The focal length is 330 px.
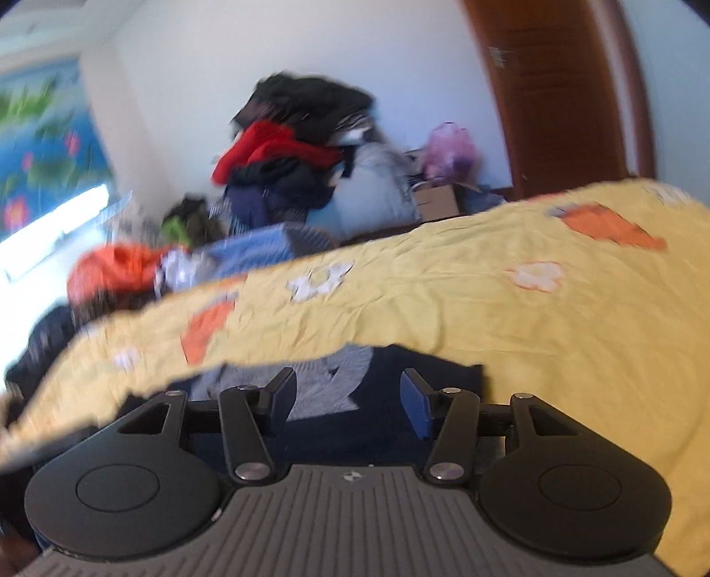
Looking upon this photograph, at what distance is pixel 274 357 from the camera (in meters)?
0.355

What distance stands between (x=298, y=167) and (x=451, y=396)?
1.569 meters

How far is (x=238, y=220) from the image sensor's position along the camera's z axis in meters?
1.534

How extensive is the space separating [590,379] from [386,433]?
0.507 ft

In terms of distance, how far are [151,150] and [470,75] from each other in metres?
2.629

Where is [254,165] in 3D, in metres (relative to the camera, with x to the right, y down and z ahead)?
(-0.458, -0.624, 1.449)

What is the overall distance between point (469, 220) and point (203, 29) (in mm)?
2625

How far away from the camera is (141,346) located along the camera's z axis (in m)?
0.476

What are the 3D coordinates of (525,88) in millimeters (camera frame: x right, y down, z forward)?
(1068, -1271, 1516)

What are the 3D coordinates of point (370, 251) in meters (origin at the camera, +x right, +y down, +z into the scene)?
(0.030, -0.067, 0.495)

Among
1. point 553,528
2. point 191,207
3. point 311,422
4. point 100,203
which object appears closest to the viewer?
point 553,528

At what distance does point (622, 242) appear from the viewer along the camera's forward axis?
28.8 centimetres

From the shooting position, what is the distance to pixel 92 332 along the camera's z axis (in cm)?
58.7

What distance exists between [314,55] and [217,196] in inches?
54.66

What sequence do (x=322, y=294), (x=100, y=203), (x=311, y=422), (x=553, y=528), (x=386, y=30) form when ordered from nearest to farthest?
(x=553, y=528), (x=311, y=422), (x=322, y=294), (x=386, y=30), (x=100, y=203)

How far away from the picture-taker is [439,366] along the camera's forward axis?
0.255 meters

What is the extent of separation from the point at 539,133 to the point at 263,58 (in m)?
1.901

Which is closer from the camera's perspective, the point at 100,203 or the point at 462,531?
the point at 462,531

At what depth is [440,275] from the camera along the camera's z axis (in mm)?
370

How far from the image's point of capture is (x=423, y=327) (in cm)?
30.7

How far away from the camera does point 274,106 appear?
1.507 meters

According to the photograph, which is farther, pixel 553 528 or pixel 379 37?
pixel 379 37

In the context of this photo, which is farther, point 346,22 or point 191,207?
point 191,207
